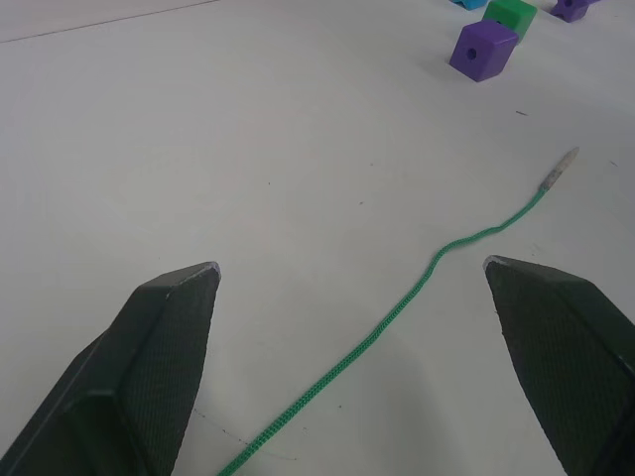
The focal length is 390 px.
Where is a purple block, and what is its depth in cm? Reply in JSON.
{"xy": [486, 44], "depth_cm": 25.1}
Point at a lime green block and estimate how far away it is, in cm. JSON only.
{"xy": [514, 14], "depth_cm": 28.5}
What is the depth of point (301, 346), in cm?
13.4
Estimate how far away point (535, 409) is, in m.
0.079
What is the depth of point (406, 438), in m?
0.122
